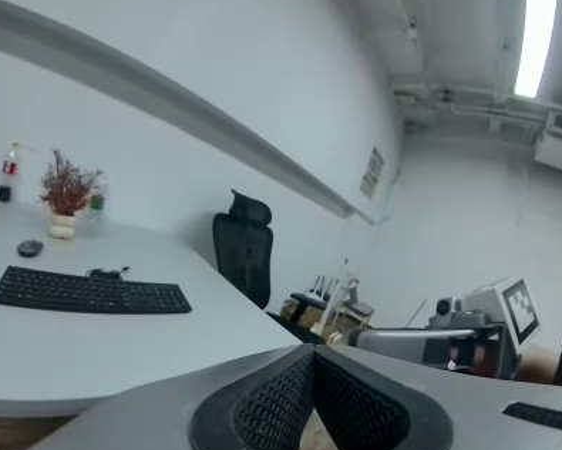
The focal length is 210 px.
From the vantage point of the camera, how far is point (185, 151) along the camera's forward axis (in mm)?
1146

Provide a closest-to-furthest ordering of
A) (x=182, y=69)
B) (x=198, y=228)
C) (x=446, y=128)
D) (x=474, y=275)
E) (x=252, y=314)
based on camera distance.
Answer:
(x=252, y=314) → (x=182, y=69) → (x=198, y=228) → (x=474, y=275) → (x=446, y=128)

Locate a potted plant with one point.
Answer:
[64, 185]

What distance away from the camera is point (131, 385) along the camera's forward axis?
24.5cm

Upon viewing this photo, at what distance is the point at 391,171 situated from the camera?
9.061ft

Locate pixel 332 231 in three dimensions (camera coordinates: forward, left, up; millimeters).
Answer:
(2398, -583, -70)

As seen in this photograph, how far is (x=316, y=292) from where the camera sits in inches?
90.58

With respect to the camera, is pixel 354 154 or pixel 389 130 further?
pixel 389 130

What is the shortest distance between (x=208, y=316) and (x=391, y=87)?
2.932 meters

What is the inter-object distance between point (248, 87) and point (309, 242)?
1491mm

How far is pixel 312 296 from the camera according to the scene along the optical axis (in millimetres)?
2175

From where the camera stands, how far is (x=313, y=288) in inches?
96.19

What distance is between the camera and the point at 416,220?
2543mm

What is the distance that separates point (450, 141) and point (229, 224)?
3152 millimetres

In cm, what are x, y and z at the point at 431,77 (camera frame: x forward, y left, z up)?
(178.3, -159.1, 167.1)

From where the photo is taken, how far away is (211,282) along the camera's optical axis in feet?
2.482

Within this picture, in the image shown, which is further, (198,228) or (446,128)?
(446,128)

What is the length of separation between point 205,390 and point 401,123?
3438 mm
